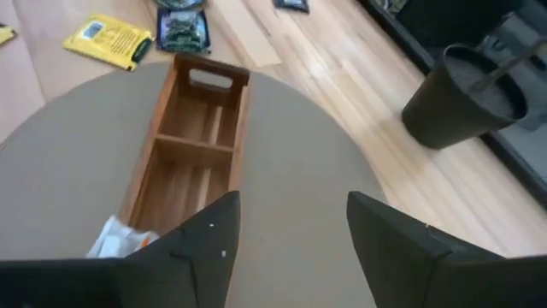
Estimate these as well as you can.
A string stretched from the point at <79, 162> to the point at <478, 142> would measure 53.0 cm.
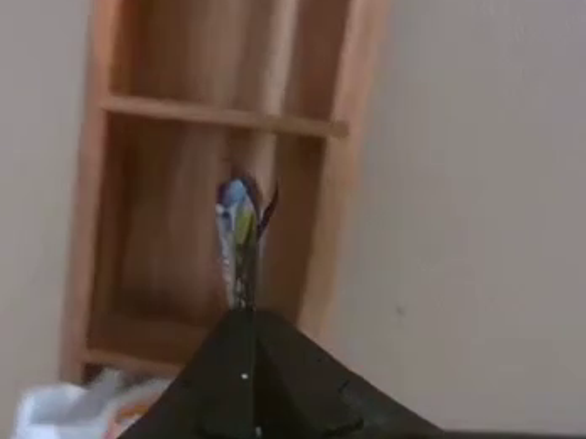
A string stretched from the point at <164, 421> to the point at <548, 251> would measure 17.9 cm.
